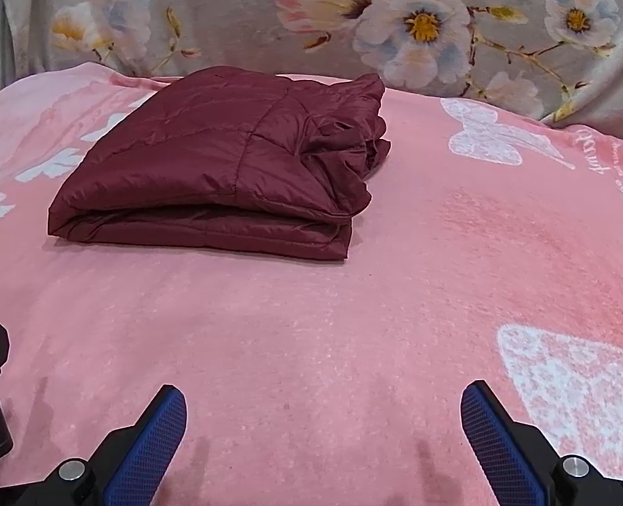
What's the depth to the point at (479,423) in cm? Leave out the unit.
9.4
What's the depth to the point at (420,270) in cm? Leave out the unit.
25.7
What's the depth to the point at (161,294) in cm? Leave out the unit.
23.0
